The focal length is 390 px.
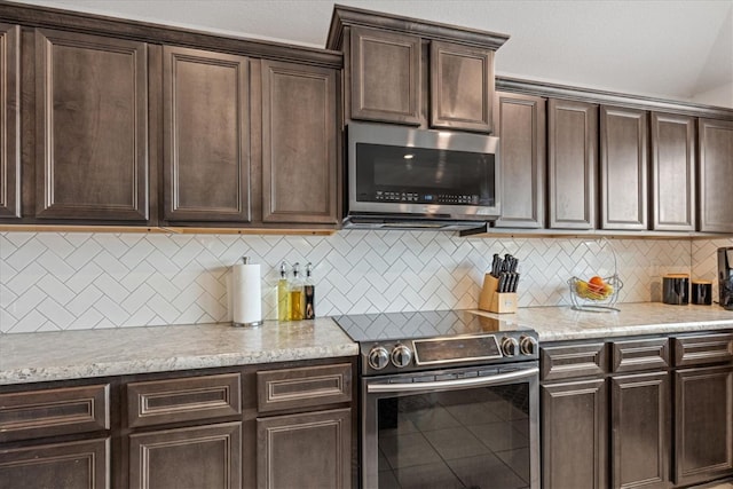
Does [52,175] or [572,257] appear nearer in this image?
[52,175]

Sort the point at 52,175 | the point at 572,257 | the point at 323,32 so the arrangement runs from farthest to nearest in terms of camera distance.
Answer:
the point at 572,257
the point at 323,32
the point at 52,175

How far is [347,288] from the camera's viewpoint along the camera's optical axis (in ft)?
7.54

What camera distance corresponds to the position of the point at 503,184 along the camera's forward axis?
222 cm

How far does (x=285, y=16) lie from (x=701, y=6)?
8.40ft

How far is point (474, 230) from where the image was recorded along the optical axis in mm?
2342

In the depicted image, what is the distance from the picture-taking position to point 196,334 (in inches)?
70.0

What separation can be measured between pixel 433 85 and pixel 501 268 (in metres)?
1.15

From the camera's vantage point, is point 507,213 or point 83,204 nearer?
point 83,204

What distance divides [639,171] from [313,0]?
7.34 ft

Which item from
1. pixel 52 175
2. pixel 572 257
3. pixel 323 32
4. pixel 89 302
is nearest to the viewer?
pixel 52 175

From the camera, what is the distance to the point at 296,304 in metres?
2.16

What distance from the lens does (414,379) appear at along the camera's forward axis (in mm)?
1625

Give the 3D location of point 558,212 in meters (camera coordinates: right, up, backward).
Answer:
(1.14, 0.19, -2.31)

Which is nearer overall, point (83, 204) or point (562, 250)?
point (83, 204)

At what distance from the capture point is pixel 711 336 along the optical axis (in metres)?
2.10

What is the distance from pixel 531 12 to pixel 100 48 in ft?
7.61

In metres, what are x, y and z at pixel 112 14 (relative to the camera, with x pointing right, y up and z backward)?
(-1.34, 1.21, -2.05)

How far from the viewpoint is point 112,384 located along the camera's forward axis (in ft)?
4.44

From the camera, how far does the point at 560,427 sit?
184 cm

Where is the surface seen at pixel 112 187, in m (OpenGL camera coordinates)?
(-1.08, 0.24, -1.66)

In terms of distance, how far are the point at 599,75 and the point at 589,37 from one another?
39cm

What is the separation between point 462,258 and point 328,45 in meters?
1.48
